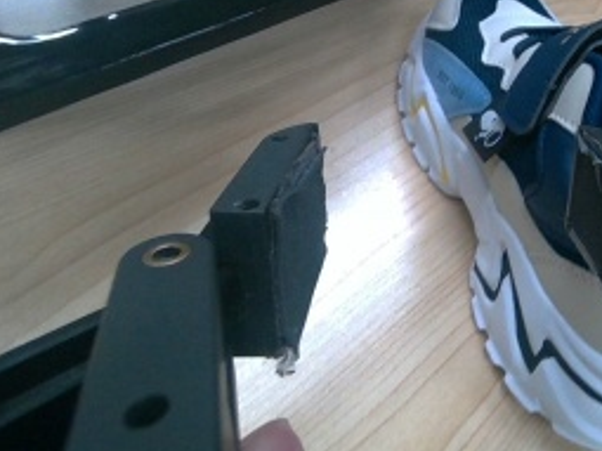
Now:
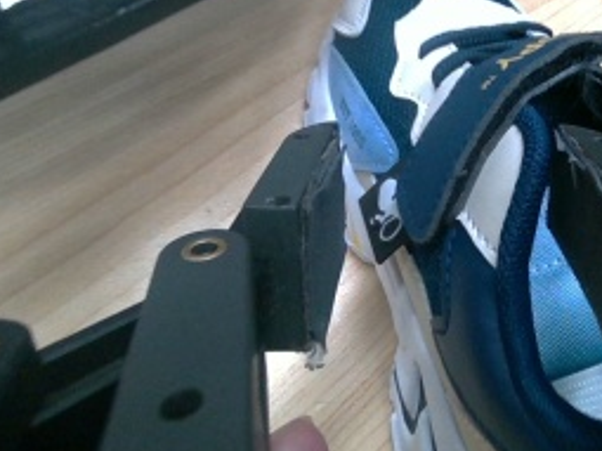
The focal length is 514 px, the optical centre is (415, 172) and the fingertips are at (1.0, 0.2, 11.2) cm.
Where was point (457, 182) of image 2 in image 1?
[550, 93]
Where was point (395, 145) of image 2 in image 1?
[489, 92]
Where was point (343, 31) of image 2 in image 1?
[439, 27]
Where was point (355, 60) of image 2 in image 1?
[451, 44]
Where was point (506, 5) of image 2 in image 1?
[551, 20]
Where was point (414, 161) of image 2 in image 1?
[511, 94]
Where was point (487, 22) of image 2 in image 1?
[543, 24]
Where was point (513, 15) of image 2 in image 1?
[559, 25]
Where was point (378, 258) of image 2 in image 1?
[484, 157]
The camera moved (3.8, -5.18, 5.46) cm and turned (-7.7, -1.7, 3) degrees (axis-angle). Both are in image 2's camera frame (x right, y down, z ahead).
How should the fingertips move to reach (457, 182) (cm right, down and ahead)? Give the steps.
Match in image 1: (550, 93)
Lens distortion: small
Without the rotation = (550, 93) rotated by (7.7, 1.7, -3) degrees = (565, 12)
Parallax in y = 12 - 182 = -170 px
Pixels from centre = 12 - 172 = -160 px
Depth = (focal length · move down - pixels from centre · move ahead) / parallax = (514 · (-5.18) - (-160) · 5.46) / (-170) = (-2662.52 - (-873.6)) / (-170) = -1788.92 / (-170) = 10.5 cm
Right of the camera = (x - centre x) · depth / focal length = (457 - 415) · 10.5 / 514 = 0.9 cm
Down from the camera = (y - centre y) · depth / focal length = (182 - 172) · 10.5 / 514 = 0.2 cm
Offset = (right, down, depth) - fingertips = (0.9, 0.2, 10.5) - (1.0, 0.2, 11.2) = (-0.1, 0.0, -0.7) cm
Between the fingers? yes
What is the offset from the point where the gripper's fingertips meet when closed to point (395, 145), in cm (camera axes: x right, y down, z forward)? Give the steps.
Match in image 1: (489, 92)
Lens distortion: small
Without the rotation = (489, 92) rotated by (7.7, 1.7, -3) degrees = (501, 14)
Parallax in y = 14 - 145 = -131 px
Pixels from centre = 14 - 172 = -158 px
Depth = (focal length · move down - pixels from centre · move ahead) / parallax = (514 · (-5.18) - (-158) · 5.46) / (-131) = (-2662.52 - (-862.68)) / (-131) = -1799.84 / (-131) = 13.7 cm
Right of the camera = (x - centre x) · depth / focal length = (395 - 415) · 13.7 / 514 = -0.5 cm
Down from the camera = (y - centre y) · depth / focal length = (145 - 172) · 13.7 / 514 = -0.7 cm
Offset = (right, down, depth) - fingertips = (-0.5, -0.7, 13.7) - (1.0, 0.2, 11.2) = (-1.5, -0.9, 2.5) cm
Between the fingers? no
